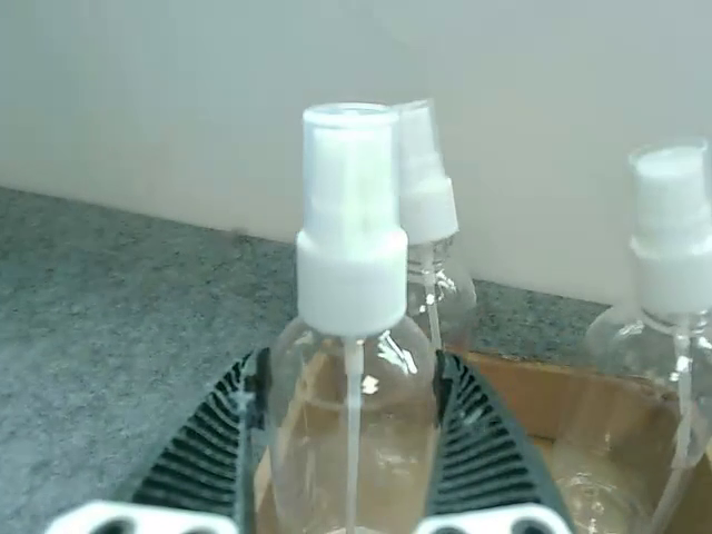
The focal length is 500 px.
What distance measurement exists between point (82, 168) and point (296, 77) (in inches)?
8.33

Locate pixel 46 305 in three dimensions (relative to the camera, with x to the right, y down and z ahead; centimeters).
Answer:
(-19.3, 2.3, 30.2)

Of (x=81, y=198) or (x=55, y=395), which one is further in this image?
(x=81, y=198)

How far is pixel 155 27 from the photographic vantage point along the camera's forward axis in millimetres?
332

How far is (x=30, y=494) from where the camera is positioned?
0.198 meters

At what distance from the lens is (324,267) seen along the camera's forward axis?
0.324ft

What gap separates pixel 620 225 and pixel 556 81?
94 millimetres

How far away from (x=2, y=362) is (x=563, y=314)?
31.5 cm

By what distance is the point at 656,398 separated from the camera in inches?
6.10

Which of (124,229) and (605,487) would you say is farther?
(124,229)

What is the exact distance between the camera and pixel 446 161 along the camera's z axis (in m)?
0.316

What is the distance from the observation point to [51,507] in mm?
194

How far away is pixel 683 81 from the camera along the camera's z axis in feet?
0.846

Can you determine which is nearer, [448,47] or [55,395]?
[55,395]

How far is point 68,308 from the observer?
0.300m

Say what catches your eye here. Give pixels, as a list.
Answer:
- capped bottle (352, 441)

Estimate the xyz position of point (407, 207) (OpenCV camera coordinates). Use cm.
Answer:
(1.2, -1.8, 15.3)

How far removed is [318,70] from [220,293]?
0.500ft
